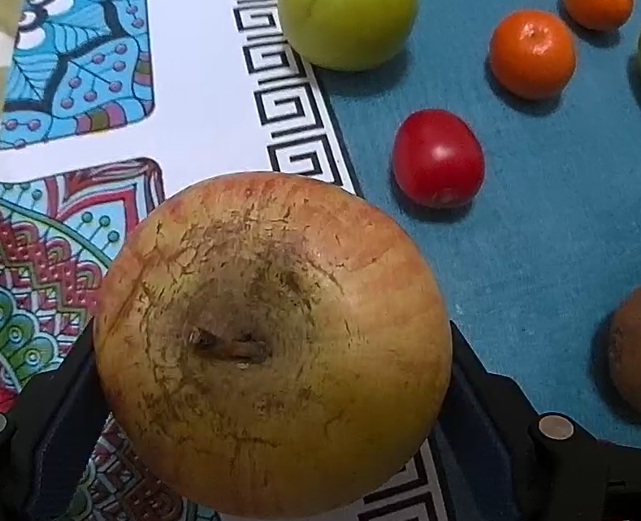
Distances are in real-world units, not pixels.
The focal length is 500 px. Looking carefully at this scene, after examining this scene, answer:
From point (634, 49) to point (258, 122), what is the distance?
0.203 meters

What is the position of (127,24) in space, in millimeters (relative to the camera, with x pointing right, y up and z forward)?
(-83, 101, 188)

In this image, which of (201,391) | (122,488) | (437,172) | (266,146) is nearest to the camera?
(201,391)

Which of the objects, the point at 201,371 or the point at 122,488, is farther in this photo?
the point at 122,488

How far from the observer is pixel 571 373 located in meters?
0.149

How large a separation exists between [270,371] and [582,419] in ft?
0.395

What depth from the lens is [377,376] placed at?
8.0 cm

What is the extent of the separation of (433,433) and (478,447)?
60 mm

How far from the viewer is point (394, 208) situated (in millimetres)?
166

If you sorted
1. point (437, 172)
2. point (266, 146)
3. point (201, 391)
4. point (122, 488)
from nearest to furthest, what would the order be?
point (201, 391)
point (122, 488)
point (437, 172)
point (266, 146)

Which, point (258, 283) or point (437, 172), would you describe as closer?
point (258, 283)

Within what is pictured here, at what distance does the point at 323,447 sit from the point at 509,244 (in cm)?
11.4

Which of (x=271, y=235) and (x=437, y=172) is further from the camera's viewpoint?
(x=437, y=172)

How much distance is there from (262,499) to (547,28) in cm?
18.5

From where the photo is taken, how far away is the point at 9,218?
15.0cm

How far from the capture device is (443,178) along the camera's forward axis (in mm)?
149

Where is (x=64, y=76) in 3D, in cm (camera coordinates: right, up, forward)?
(-10.4, 7.3, 17.5)

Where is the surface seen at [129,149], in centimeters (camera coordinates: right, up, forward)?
(-6.8, 3.9, 16.6)

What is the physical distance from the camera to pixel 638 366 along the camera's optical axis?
4.98 inches

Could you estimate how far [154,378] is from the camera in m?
0.078

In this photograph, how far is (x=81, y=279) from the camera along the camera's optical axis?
147mm

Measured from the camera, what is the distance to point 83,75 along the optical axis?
0.176 metres

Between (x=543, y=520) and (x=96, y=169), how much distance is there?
16.6cm
